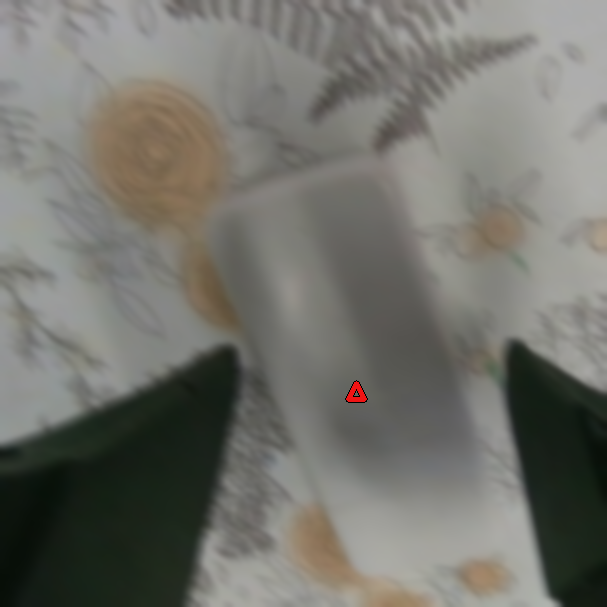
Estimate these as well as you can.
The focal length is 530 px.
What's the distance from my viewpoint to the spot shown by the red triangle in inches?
5.9 inches

